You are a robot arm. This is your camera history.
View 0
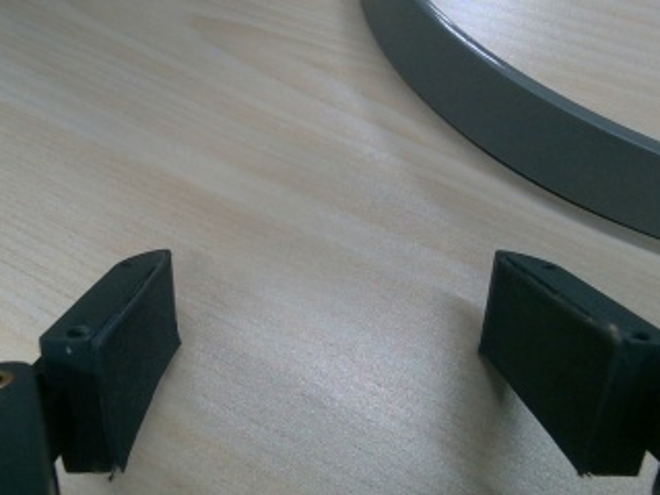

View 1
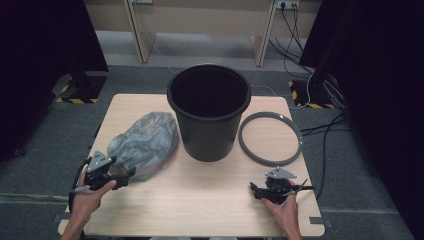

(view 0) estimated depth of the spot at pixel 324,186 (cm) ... 12.9
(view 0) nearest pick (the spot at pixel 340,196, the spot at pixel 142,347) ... spot at pixel 142,347
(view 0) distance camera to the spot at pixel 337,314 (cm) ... 11.0
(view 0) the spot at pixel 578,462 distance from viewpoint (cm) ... 7.1
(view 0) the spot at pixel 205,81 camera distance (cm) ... 14.6
